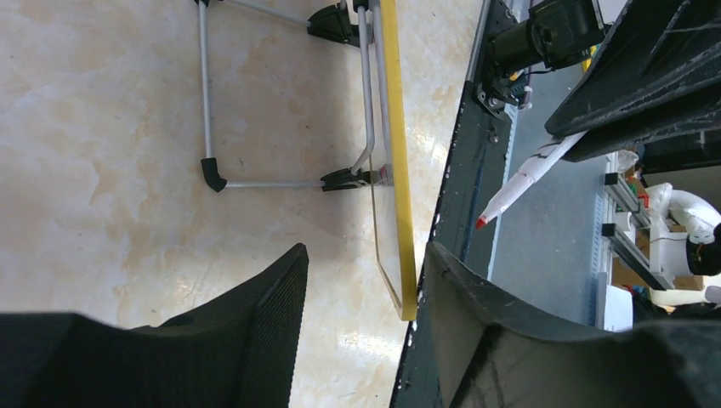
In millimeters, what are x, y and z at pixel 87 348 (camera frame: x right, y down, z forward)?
(-30, 16, 39)

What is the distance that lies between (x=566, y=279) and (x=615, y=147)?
0.581m

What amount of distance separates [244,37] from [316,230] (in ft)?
0.566

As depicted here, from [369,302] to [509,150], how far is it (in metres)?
0.343

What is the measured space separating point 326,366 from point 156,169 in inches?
8.40

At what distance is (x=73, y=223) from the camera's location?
21.8 centimetres

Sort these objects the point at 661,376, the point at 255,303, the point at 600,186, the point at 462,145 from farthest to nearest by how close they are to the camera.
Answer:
the point at 600,186, the point at 462,145, the point at 255,303, the point at 661,376

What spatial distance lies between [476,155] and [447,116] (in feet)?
0.241

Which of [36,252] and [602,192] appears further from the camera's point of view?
[602,192]

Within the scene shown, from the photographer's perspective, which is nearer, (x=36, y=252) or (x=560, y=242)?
(x=36, y=252)

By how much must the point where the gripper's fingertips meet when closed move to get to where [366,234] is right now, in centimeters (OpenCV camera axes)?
(-0.1, 1.0, 21.8)

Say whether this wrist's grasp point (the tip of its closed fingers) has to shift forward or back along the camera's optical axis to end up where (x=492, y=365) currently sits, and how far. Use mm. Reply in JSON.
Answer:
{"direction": "back", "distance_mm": 77}

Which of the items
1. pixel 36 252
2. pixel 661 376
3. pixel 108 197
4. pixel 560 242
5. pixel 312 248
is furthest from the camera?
pixel 560 242

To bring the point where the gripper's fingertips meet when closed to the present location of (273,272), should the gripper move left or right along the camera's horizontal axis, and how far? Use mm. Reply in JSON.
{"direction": "left", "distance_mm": 28}

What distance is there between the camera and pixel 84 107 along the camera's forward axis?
227 millimetres

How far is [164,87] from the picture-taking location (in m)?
0.257

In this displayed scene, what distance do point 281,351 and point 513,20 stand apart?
0.646 metres

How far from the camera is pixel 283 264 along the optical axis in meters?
0.118

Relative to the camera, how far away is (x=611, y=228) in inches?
31.54

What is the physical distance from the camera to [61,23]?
0.223m

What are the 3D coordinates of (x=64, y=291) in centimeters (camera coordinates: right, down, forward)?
(-17.7, 5.1, 21.3)

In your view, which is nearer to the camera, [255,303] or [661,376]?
[661,376]

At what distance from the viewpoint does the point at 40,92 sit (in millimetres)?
214

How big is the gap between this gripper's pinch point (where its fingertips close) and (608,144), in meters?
0.114

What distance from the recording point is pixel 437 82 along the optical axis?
18.27 inches

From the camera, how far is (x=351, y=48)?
375 millimetres

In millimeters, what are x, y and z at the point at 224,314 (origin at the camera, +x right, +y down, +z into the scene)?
(-29, 23, 75)
